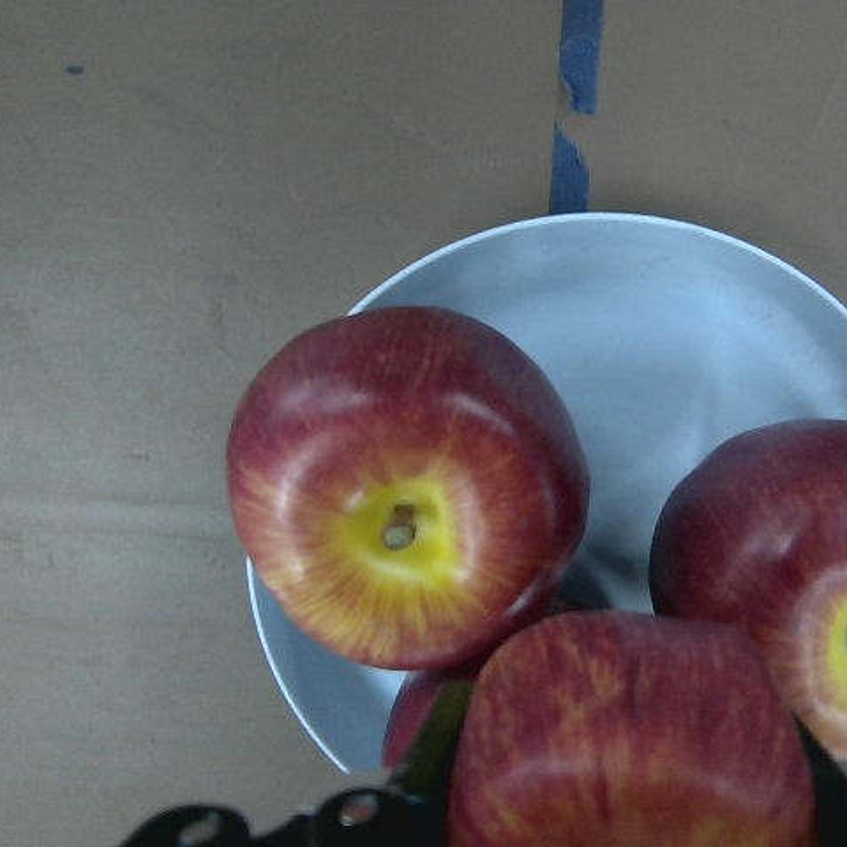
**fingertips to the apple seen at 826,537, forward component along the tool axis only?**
0.6 cm

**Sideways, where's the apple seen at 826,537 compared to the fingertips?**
4.4 cm right

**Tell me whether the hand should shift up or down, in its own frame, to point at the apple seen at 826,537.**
up

